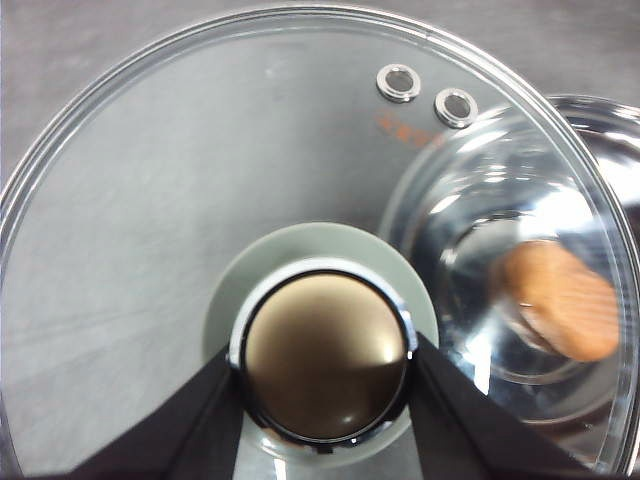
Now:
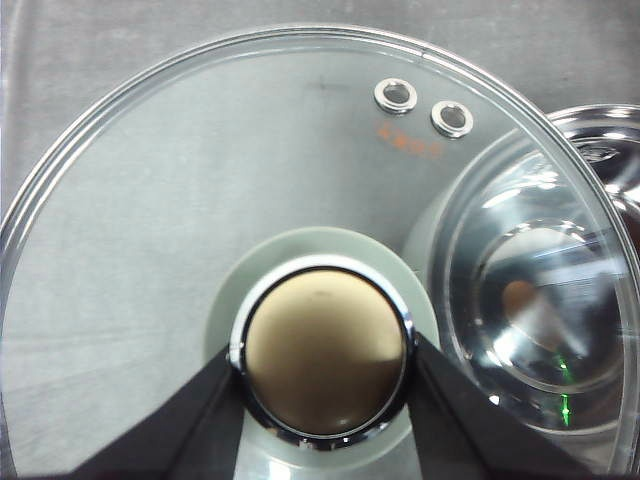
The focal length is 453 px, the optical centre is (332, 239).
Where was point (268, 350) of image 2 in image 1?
moved
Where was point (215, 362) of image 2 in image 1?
on the gripper
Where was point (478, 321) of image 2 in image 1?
[448, 317]
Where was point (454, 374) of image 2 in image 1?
on the gripper
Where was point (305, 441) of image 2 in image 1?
moved
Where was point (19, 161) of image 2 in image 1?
out of view
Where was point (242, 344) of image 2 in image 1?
moved
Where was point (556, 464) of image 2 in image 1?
on the gripper
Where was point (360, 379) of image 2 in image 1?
moved
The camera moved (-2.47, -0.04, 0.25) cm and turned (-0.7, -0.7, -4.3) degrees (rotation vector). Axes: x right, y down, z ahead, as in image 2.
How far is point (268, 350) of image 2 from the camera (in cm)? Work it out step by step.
Same point in image 1: it moved, so can't triangulate
Depth ≈ 10.4 cm
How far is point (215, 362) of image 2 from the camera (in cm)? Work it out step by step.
Same point in image 1: it moves with the camera, so can't triangulate
Depth ≈ 10.8 cm
